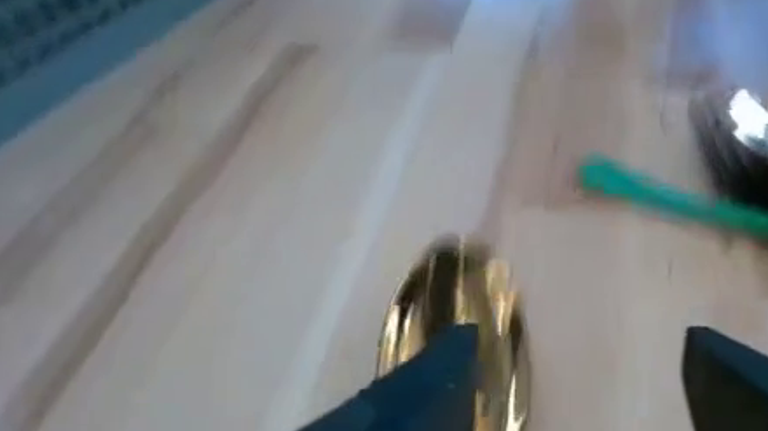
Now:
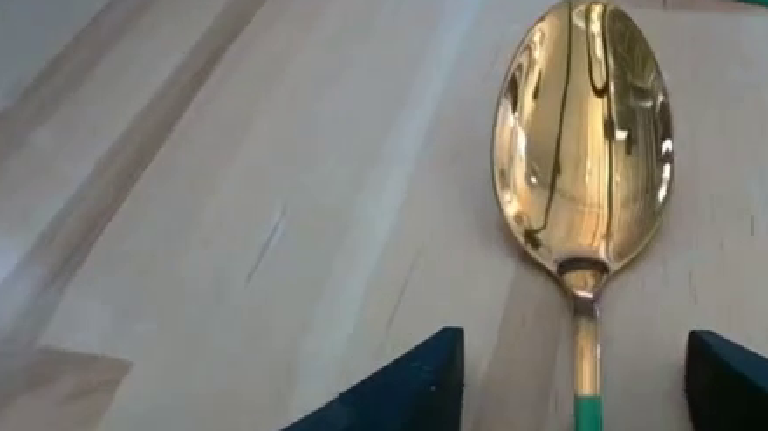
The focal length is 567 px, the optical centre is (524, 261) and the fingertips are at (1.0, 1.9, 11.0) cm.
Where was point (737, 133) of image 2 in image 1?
[595, 338]
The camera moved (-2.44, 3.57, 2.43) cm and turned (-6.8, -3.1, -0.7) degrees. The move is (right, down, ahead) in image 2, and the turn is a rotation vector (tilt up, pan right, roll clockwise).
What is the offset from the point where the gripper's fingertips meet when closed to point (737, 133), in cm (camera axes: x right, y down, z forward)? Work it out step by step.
Same point in image 1: (595, 338)
Lens distortion: small
With the camera's turn undone = (595, 338) rotated by (6.8, 3.1, 0.7) degrees = (625, 272)
Disparity in y = 272 − 133 = 139 px
Pixels from centre = 272 − 261 = 11 px
Depth = (focal length × move down − pixels from centre × move ahead) ÷ disparity = (567 × 3.57 − 11 × 2.43) ÷ 139 = (2024.19 − 26.73) ÷ 139 = 1997.46 ÷ 139 = 14.4 cm
Right of the camera = (x − centre x) × depth ÷ focal length = (737 − 524) × 14.4 ÷ 567 = 5.4 cm
Down from the camera = (y − centre y) × depth ÷ focal length = (133 − 261) × 14.4 ÷ 567 = -3.3 cm
Offset = (right, down, depth) − fingertips = (5.4, -3.3, 14.4) − (1.0, 1.9, 11.0) = (4.4, -5.2, 3.4) cm
Between the fingers? no
